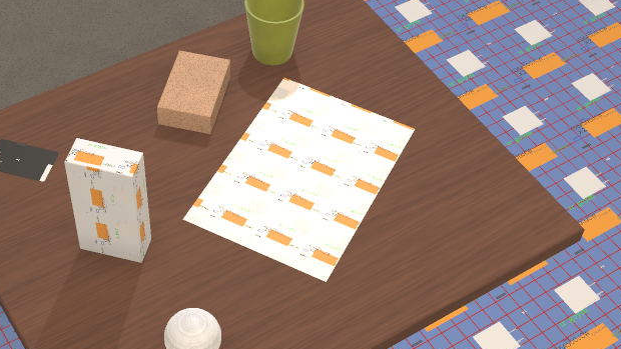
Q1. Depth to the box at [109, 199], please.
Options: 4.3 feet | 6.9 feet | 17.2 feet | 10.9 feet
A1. 4.3 feet

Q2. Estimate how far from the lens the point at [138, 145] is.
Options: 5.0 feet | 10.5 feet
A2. 5.0 feet

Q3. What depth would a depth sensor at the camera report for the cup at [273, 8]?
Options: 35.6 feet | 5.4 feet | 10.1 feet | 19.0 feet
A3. 5.4 feet

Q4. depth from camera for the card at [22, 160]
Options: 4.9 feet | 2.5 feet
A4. 4.9 feet

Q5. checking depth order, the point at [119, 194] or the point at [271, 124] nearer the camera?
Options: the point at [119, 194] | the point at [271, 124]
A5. the point at [119, 194]

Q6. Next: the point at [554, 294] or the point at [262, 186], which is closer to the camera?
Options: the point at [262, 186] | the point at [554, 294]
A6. the point at [262, 186]

